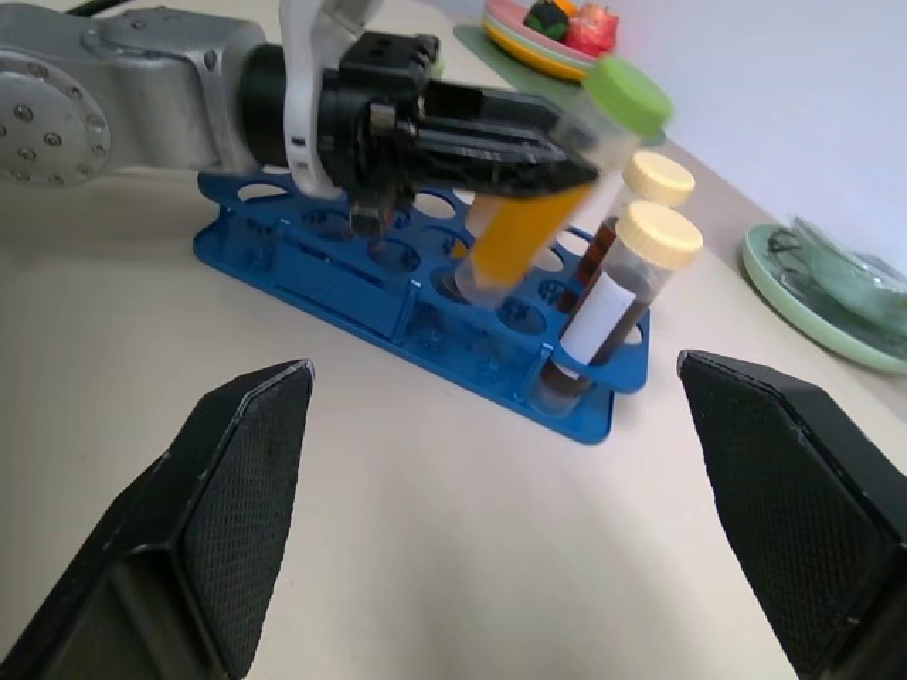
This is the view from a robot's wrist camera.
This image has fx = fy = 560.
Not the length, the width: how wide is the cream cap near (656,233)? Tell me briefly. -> In reality, the cream cap near (656,233) is 3.1 centimetres wide.
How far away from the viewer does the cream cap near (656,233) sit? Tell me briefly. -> The cream cap near (656,233) is at a depth of 21.4 centimetres.
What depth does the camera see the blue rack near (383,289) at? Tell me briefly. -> The range from the camera to the blue rack near (383,289) is 27.0 centimetres.
